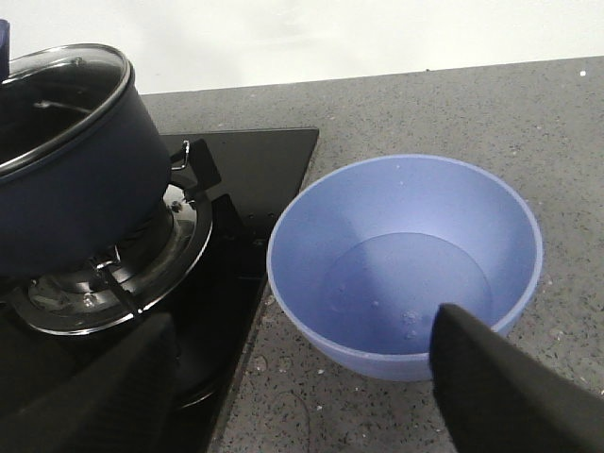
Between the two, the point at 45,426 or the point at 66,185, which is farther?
the point at 66,185

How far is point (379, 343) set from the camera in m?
0.28

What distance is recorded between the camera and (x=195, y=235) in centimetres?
38.9

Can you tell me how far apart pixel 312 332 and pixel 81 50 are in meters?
0.27

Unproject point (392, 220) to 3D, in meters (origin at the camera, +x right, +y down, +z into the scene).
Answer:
(0.061, 0.003, 0.327)

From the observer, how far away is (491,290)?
0.937ft

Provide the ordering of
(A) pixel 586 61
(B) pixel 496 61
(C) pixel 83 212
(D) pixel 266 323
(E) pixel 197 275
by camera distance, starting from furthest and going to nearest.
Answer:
(B) pixel 496 61
(A) pixel 586 61
(E) pixel 197 275
(D) pixel 266 323
(C) pixel 83 212

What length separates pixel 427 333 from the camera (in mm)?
284

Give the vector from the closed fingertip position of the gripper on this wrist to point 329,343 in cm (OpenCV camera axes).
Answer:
(1.1, 2.8, 10.3)

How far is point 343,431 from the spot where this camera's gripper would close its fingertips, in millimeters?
172

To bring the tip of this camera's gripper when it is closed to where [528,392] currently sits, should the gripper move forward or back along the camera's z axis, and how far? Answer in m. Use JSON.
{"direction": "back", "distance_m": 0.042}

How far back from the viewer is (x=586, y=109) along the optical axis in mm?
412

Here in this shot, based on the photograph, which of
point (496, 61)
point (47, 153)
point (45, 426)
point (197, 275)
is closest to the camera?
point (45, 426)

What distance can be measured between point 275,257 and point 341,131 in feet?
0.77

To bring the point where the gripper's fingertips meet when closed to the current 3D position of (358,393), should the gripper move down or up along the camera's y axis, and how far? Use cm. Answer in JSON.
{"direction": "down", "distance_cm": 7.3}

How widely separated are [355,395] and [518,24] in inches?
16.08

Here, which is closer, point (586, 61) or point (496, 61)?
point (586, 61)

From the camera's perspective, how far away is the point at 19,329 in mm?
365

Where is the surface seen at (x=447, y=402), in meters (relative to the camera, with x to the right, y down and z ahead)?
(0.032, 0.042, 0.106)

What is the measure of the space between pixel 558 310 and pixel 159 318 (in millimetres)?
261

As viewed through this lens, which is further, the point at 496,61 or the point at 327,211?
the point at 496,61

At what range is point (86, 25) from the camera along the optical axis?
56.5cm

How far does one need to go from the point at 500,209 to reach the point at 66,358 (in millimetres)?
314

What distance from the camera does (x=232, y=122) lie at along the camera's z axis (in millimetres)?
531

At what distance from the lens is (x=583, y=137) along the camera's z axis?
388 millimetres

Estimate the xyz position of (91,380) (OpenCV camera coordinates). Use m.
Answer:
(-0.037, 0.029, 0.081)

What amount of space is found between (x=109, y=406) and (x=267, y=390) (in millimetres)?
225
